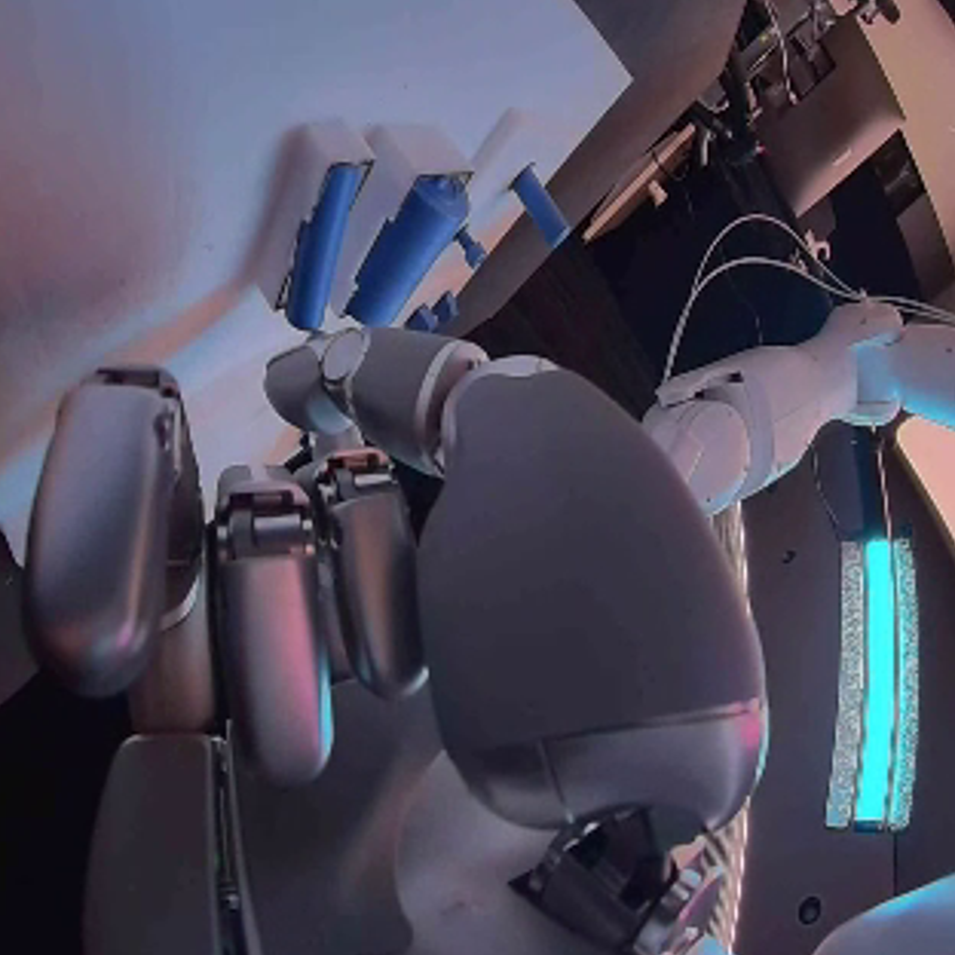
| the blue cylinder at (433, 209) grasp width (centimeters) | 2.1 |
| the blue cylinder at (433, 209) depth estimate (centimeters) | 13.0 |
